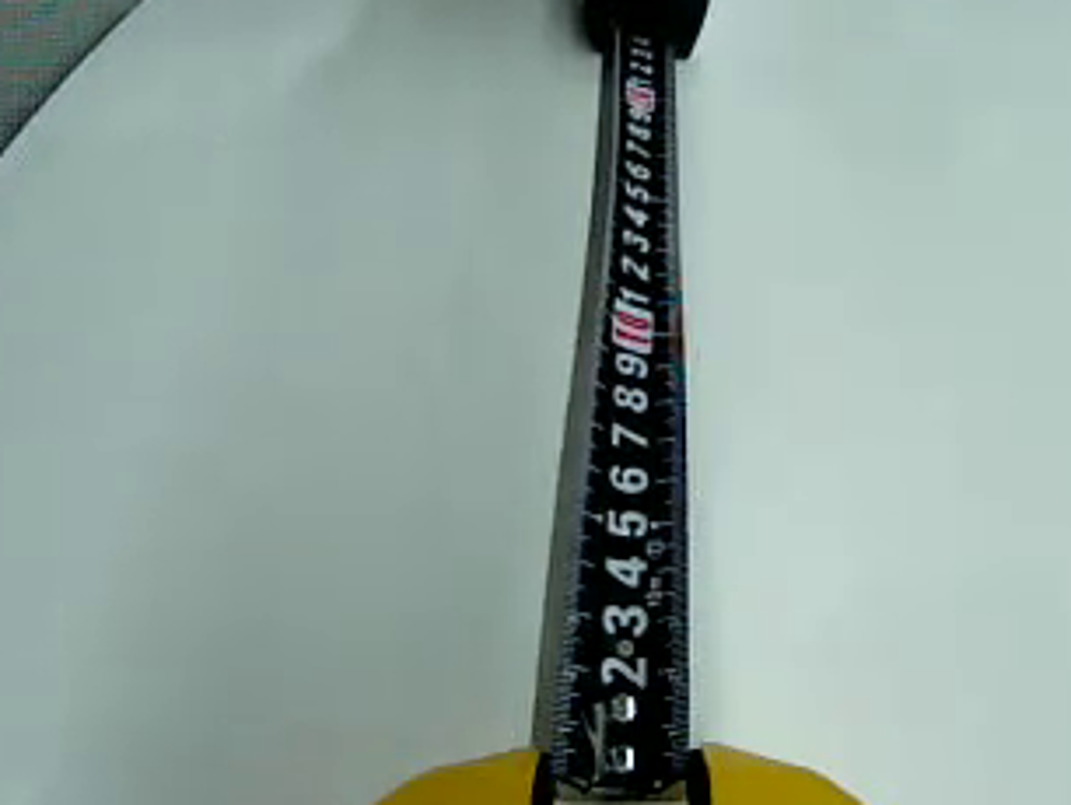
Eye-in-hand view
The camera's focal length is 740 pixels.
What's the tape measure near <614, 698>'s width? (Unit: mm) 24 millimetres.
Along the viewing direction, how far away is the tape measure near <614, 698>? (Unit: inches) 4.7 inches.
